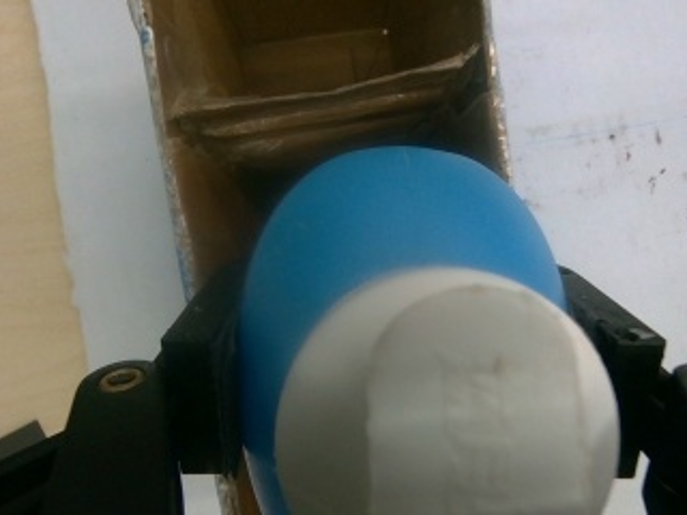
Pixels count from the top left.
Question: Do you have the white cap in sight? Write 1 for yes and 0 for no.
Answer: 1

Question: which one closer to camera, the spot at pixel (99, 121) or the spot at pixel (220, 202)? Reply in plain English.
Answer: The spot at pixel (220, 202) is closer.

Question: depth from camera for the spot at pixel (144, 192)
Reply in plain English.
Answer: Depth: 31.4 cm.

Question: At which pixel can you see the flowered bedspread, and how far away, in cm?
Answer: The camera can't see the flowered bedspread from here.

